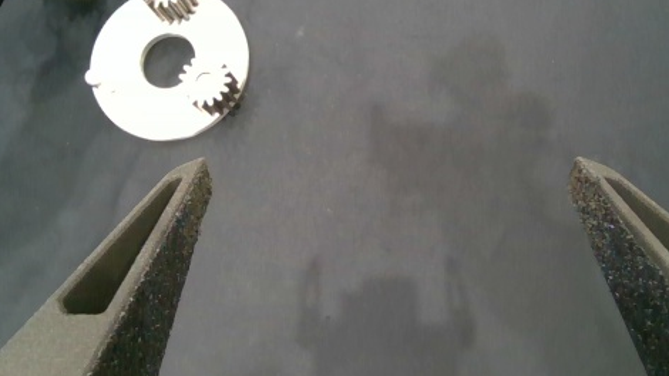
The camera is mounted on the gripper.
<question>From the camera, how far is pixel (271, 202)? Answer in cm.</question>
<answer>37.4 cm</answer>
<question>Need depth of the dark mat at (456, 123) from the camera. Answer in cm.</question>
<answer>37.0 cm</answer>
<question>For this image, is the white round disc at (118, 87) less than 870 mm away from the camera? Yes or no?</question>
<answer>yes</answer>
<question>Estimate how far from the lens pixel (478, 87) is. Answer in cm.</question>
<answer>37.3 cm</answer>
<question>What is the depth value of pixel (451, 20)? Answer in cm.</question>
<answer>38.5 cm</answer>
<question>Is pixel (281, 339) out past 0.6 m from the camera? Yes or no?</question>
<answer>no</answer>
